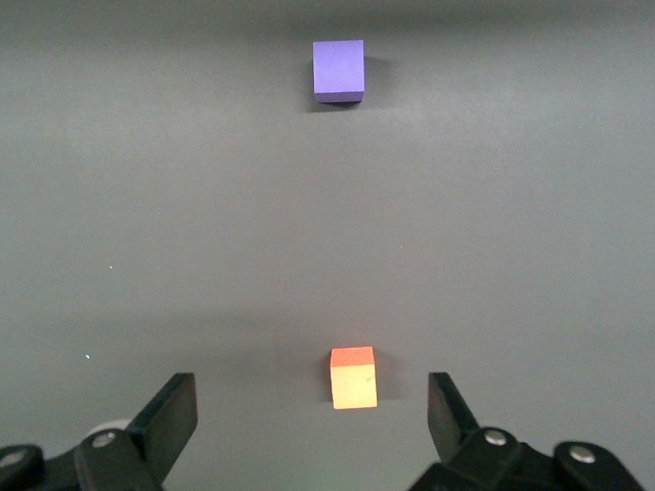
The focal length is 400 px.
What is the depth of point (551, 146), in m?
0.534
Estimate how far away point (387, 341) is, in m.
0.588
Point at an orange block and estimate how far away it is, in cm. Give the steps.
Location: (351, 363)
Endpoints: (351, 348), (355, 407)
Size in the image = sqrt((355 - 351)^2 + (407 - 348)^2) = 59 px
Physical size ≈ 8.1 cm
Depth = focal length * physical size / size in the image = 400 * 8.1 / 59 = 54.9 cm
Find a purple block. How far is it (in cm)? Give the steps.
Location: (338, 58)
Endpoints: (313, 71), (363, 71)
Size in the image = 363 - 313 = 50 px
Physical size ≈ 6.1 cm
Depth = focal length * physical size / size in the image = 400 * 6.1 / 50 = 48.8 cm
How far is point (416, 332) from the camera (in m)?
0.584
